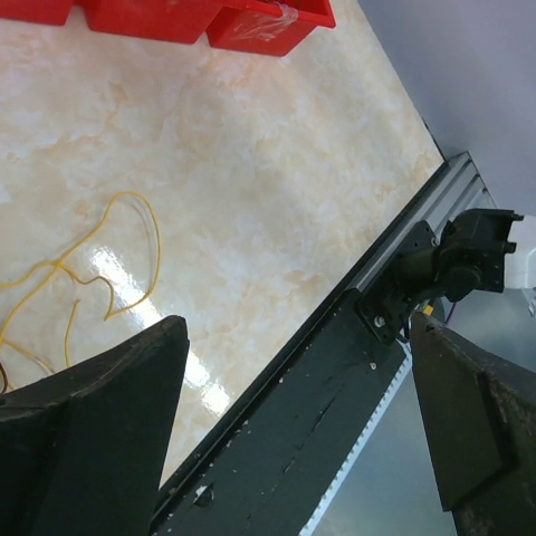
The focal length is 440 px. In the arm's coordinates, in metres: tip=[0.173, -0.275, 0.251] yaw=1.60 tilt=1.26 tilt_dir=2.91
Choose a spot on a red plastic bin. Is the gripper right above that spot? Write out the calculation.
Red plastic bin: at (267, 27)
Where the gripper would land: (107, 366)
Gap right in the picture: about 0.093 m
Gap up in the picture: about 0.326 m
Picture right, in the arm's axes = (cos(yaw), sin(yaw)) = (cos(1.60), sin(1.60)) = (-0.029, 1.000)
Picture up, in the arm's axes = (-sin(yaw), cos(yaw)) = (-1.000, -0.029)
Move = gap right * picture right + gap up * picture up = 0.093 * (-0.029, 1.000) + 0.326 * (-1.000, -0.029) = (-0.329, 0.084) m
New position = tip + move = (0.173, -0.275) + (-0.329, 0.084) = (-0.156, -0.191) m
Distance to move = sqrt((-0.329)^2 + 0.084^2) = 0.340 m
Lined up (within 0.02 m)? 0.340 >= 0.02, so no
